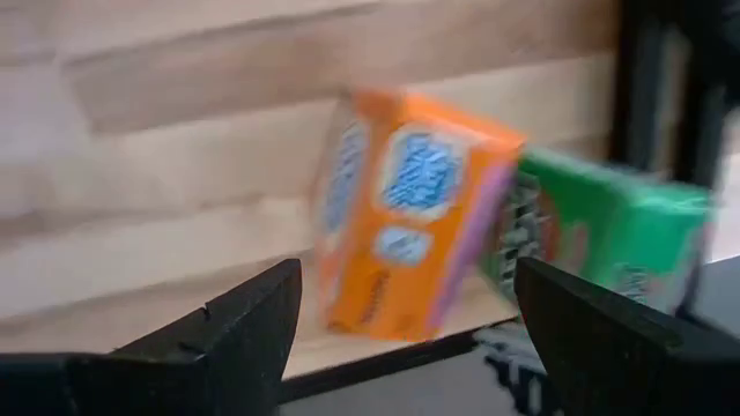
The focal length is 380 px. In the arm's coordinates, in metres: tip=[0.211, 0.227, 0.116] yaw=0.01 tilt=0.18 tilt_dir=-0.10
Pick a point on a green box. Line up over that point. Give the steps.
Green box: pixel (601, 232)
Where the gripper would land: (413, 272)
Offset right in the image ~ 0.074 m
Offset up in the image ~ -0.001 m
Image right, in the arm's axes = (cos(yaw), sin(yaw)) = (cos(0.01), sin(0.01)) = (1.000, 0.010)
Image up, in the arm's axes = (-sin(yaw), cos(yaw)) = (-0.010, 1.000)
Move = offset right * image right + offset up * image up = 0.074 * (1.000, 0.010) + (-0.001) * (-0.010, 1.000) = (0.074, 0.000) m
Goal = tip + move = (0.211, 0.227) + (0.074, 0.000) = (0.285, 0.227) m
Length of the move = sqrt(0.074**2 + 0.000**2) = 0.074 m
Lined up before moving (within 0.02 m)? 0.074 >= 0.02, so no
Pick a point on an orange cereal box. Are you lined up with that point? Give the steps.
Orange cereal box: pixel (405, 220)
Where the gripper would land: (413, 272)
Offset right in the image ~ -0.003 m
Offset up in the image ~ 0.015 m
Image right, in the arm's axes = (cos(yaw), sin(yaw)) = (cos(0.01), sin(0.01)) = (1.000, 0.010)
Image up, in the arm's axes = (-sin(yaw), cos(yaw)) = (-0.010, 1.000)
Move = offset right * image right + offset up * image up = -0.003 * (1.000, 0.010) + 0.015 * (-0.010, 1.000) = (-0.003, 0.015) m
Goal = tip + move = (0.211, 0.227) + (-0.003, 0.015) = (0.208, 0.242) m
Length of the move = sqrt((-0.003)**2 + 0.015**2) = 0.015 m
Lined up (within 0.02 m)? 0.015 < 0.02, so yes
